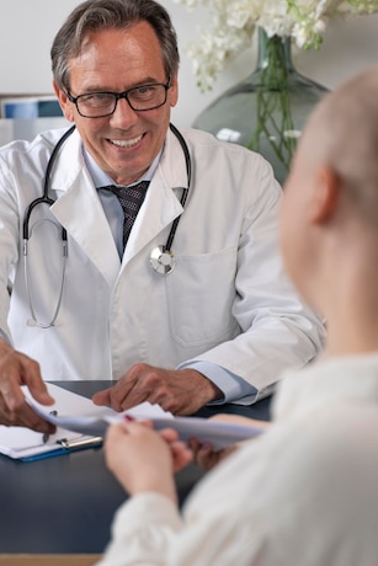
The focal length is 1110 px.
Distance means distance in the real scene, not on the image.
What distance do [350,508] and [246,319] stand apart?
1272 mm

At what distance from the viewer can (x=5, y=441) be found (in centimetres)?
151

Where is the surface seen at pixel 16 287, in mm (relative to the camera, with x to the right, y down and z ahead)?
(-333, 8, 2140)

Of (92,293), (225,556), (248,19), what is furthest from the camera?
(248,19)

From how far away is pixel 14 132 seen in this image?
2823 mm

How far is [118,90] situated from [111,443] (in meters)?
1.12

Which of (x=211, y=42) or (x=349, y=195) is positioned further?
(x=211, y=42)

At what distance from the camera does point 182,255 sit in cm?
214

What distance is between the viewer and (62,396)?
5.53ft

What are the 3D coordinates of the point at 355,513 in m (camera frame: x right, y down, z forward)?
(0.12, 0.17, 0.80)

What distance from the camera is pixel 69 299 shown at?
212 cm

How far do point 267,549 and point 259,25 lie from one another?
1908 millimetres

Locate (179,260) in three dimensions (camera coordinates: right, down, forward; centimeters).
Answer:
(-2, -4, 214)

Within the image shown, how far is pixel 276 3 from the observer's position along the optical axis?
2494mm

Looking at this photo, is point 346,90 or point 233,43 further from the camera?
point 233,43

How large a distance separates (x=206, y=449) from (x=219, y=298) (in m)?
0.85

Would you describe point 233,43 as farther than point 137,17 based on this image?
Yes

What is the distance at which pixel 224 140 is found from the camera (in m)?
2.63

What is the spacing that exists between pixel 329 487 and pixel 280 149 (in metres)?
1.86

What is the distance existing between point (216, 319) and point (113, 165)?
0.35m

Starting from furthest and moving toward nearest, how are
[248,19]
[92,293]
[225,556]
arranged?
[248,19], [92,293], [225,556]

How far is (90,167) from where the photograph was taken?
2.19 metres

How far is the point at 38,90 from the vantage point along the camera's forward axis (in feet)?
9.42
